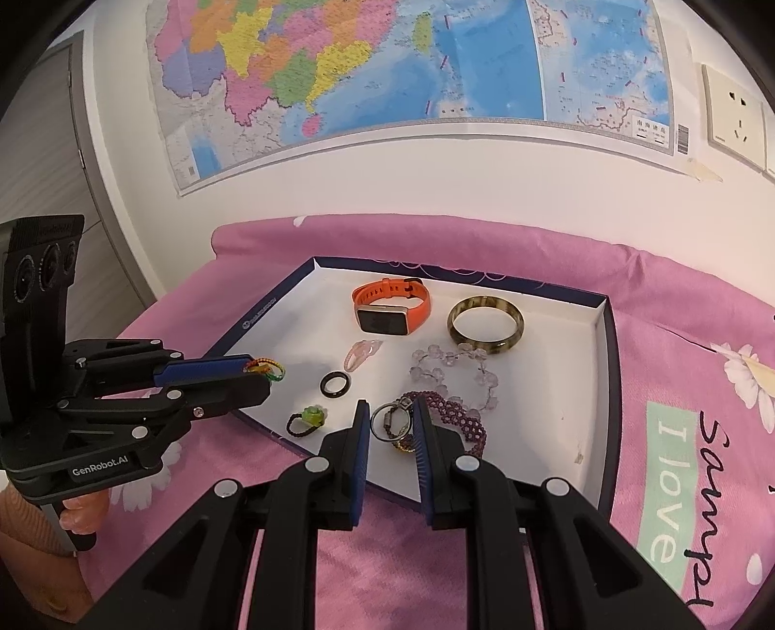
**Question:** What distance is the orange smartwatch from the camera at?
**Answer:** 23.6cm

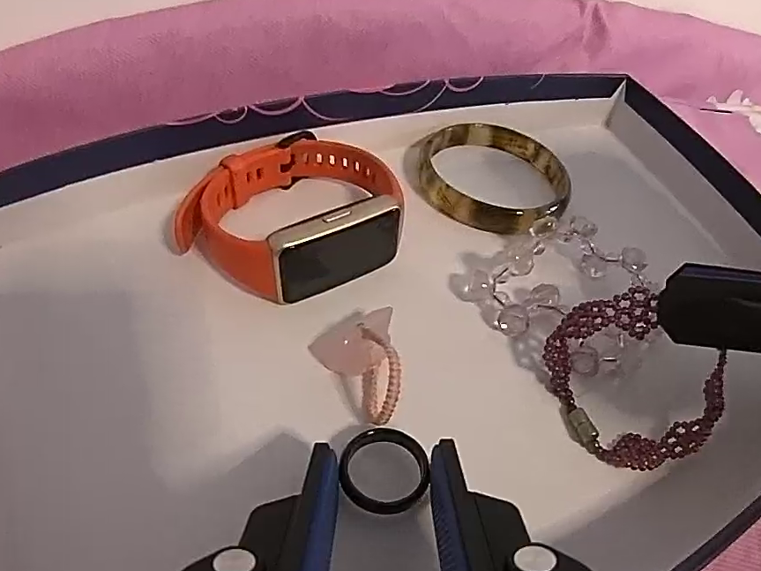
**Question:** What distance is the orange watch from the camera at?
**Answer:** 15.0cm

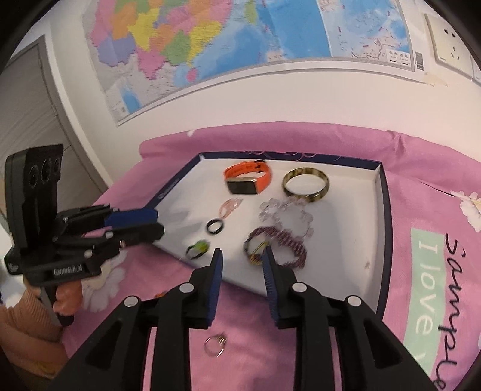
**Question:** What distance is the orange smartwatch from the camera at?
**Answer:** 23.5cm

